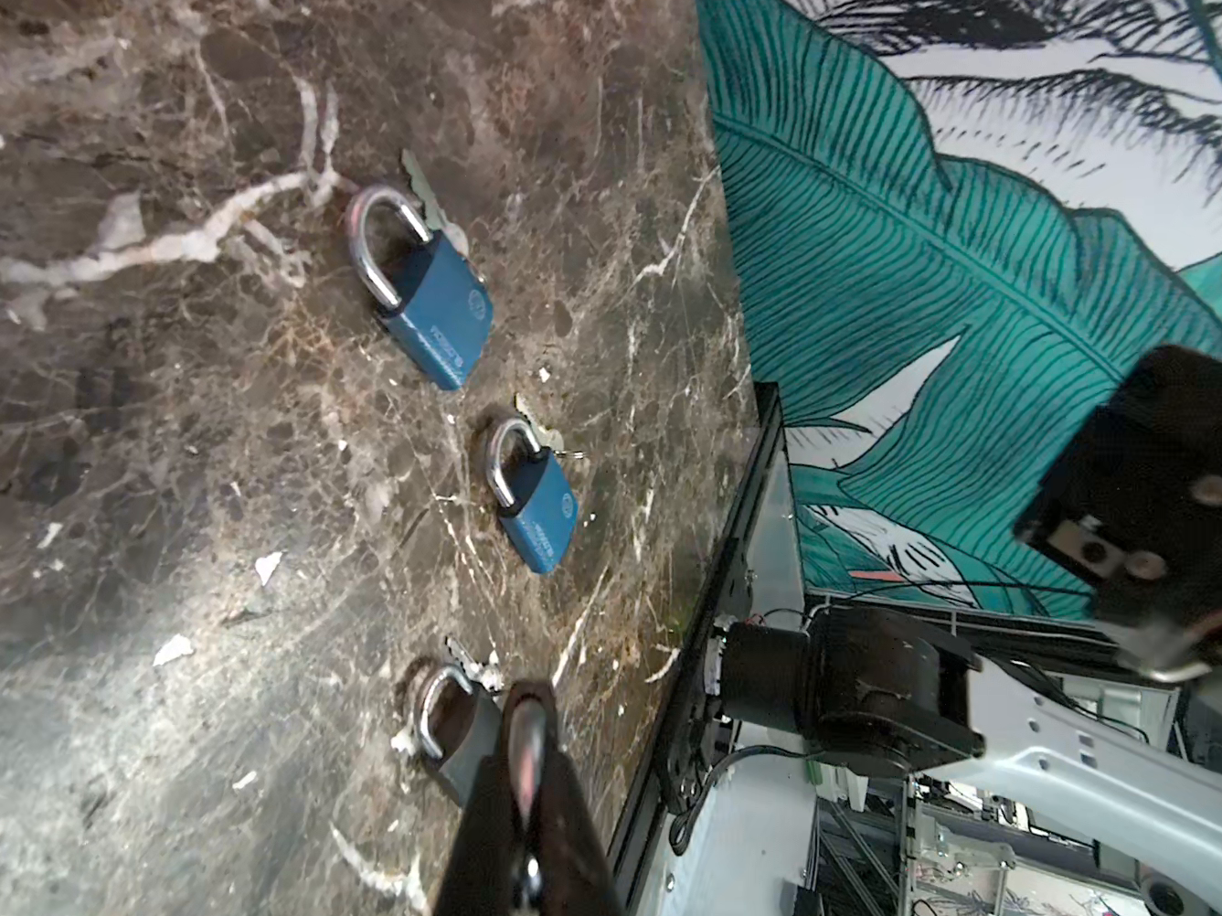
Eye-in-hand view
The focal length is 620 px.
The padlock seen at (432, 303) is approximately 32mm in width.
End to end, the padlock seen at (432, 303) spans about 61mm.
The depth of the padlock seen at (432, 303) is 196mm.
